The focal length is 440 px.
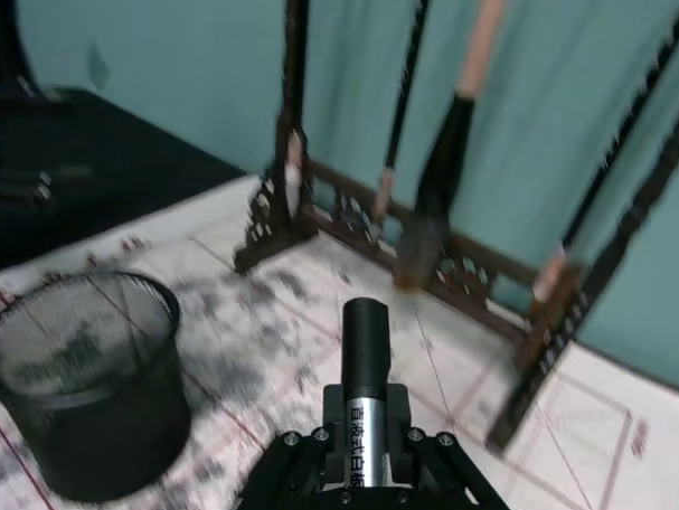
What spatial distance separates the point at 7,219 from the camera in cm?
38.9

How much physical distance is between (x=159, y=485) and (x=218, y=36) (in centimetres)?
44.2

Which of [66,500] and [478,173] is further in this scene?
[478,173]

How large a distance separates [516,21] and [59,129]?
18.52 inches

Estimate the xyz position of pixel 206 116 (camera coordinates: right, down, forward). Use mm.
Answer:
(-166, -173, 552)

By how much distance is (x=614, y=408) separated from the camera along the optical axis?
0.282 metres

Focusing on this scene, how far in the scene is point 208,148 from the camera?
576 mm

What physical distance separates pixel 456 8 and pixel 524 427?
30.0 cm

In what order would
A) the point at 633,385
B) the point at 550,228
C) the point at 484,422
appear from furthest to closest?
the point at 550,228, the point at 633,385, the point at 484,422

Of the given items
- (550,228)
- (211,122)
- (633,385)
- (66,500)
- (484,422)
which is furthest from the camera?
(211,122)

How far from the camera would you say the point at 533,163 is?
1.144 feet

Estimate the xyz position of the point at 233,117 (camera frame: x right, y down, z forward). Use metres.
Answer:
(-0.126, -0.163, 0.525)

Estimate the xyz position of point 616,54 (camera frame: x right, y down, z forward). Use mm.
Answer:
(182, -132, 286)

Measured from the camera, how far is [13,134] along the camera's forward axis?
47.4cm

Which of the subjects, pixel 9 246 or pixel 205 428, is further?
pixel 9 246

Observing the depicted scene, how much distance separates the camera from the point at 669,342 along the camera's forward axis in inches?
13.44

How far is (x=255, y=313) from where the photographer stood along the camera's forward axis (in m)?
0.314

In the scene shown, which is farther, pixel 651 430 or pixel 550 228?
pixel 550 228

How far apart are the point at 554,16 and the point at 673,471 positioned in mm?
297

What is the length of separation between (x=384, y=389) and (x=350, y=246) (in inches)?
8.48

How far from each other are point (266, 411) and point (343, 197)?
0.567 feet

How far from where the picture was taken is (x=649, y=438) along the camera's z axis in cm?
26.7

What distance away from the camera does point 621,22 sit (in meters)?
0.278
